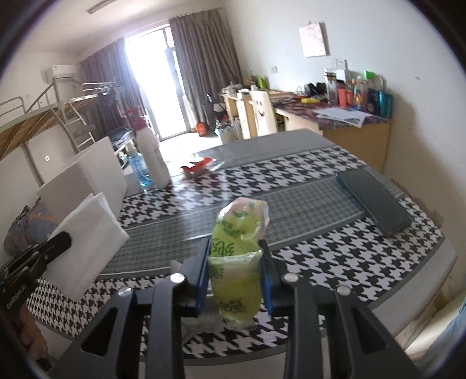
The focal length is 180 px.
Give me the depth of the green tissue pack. 10 centimetres
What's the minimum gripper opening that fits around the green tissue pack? 3 centimetres
